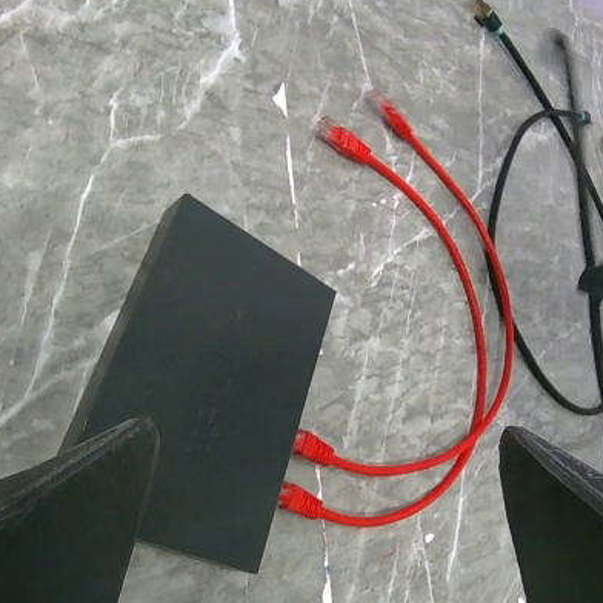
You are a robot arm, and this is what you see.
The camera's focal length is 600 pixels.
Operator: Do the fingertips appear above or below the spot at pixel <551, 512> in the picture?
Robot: Above.
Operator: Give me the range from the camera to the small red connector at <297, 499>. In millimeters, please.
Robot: Around 314 mm.
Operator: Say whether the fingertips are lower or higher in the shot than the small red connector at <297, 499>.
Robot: Higher.
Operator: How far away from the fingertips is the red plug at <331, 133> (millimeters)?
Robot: Around 293 mm.
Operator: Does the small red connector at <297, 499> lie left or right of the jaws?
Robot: Left.
